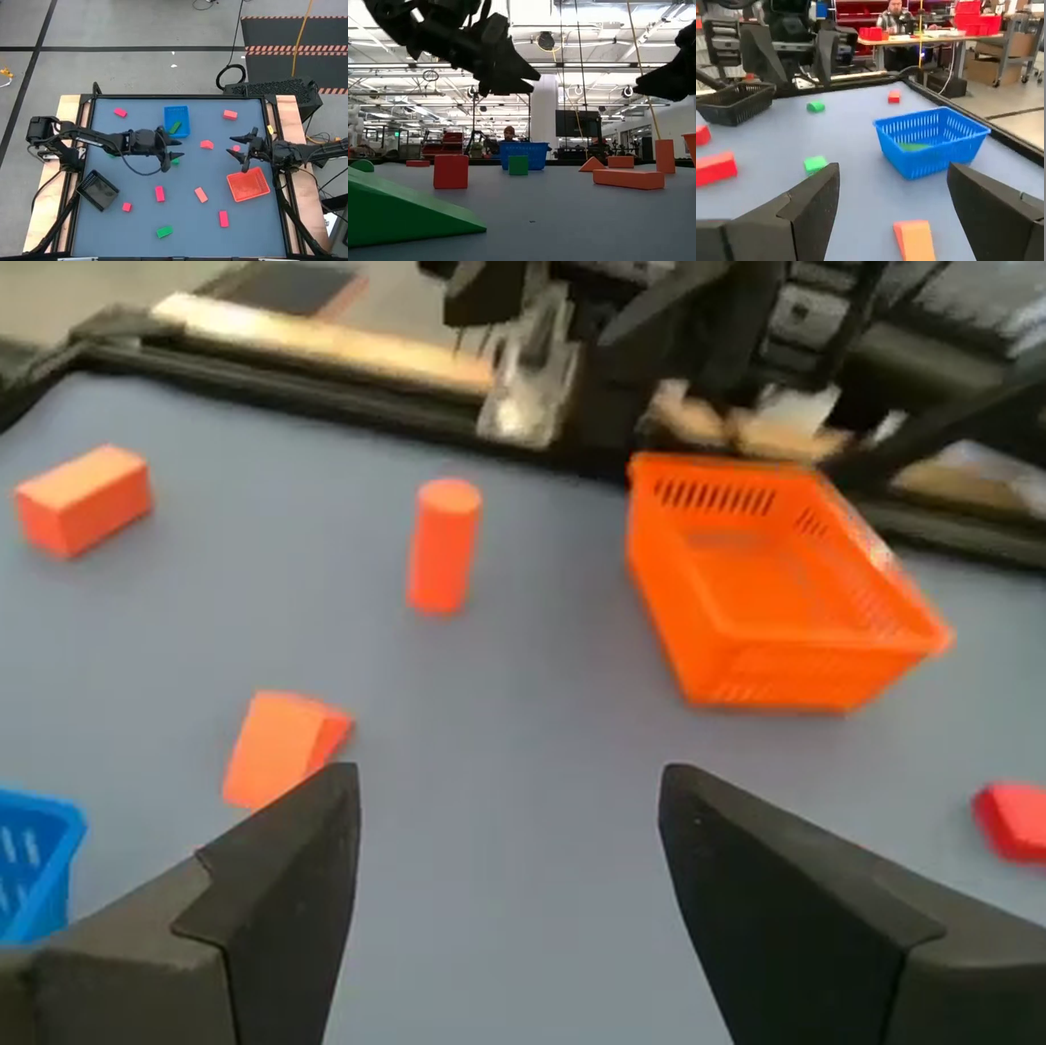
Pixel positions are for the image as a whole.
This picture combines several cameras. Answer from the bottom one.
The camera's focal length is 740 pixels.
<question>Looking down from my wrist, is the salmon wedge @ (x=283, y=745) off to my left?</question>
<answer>yes</answer>
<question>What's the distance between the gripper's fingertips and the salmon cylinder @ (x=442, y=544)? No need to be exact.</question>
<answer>Approximately 25 centimeters.</answer>
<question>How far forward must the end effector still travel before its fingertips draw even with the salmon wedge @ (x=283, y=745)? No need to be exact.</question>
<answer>16 centimeters more.</answer>
